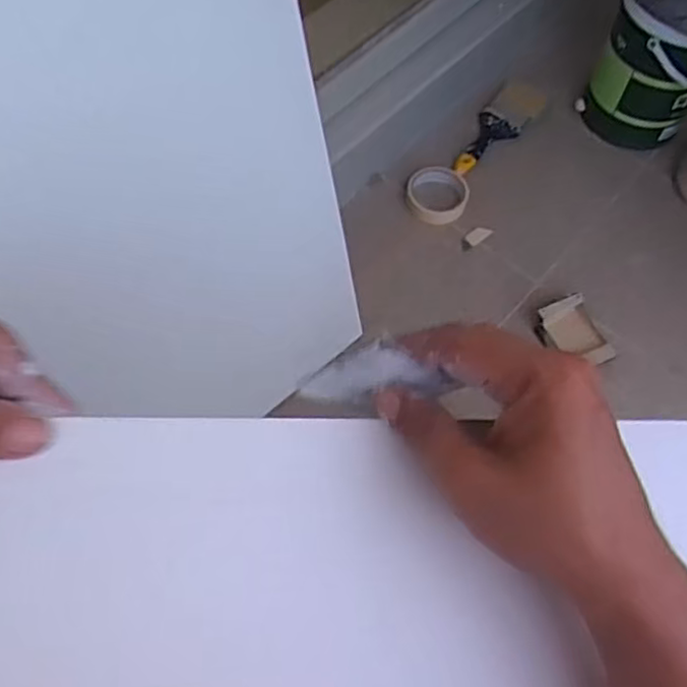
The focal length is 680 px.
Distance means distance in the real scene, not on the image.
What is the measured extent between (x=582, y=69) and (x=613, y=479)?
1.01 meters

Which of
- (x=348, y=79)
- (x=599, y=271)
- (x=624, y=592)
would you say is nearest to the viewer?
(x=624, y=592)

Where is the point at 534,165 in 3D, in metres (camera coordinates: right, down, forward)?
(0.302, -0.282, 1.070)

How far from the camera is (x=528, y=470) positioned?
25.7 centimetres

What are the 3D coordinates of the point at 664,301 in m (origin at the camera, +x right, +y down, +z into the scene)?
(0.468, -0.062, 0.987)

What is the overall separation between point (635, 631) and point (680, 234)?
908 millimetres

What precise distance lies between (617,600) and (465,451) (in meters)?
0.08

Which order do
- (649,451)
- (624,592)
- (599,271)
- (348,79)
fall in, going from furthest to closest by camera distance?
(599,271) > (348,79) > (649,451) > (624,592)

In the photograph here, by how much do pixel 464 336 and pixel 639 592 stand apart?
4.54 inches

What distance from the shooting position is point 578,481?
25.4cm

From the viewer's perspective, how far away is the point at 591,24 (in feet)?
3.44

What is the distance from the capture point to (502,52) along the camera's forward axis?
42.86 inches

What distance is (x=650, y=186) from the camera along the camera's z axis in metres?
1.05

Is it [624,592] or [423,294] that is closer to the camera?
[624,592]

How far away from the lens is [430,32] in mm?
942

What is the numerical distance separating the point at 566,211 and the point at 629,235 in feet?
0.33

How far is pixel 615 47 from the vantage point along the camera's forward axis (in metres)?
1.02

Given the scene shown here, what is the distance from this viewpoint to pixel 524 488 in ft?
0.84

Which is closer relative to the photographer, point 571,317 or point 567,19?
point 571,317

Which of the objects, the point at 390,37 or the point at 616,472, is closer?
the point at 616,472

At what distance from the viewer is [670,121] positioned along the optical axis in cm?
106.9

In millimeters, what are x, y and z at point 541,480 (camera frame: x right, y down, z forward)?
(75, 52, 256)

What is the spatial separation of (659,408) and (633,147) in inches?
17.99
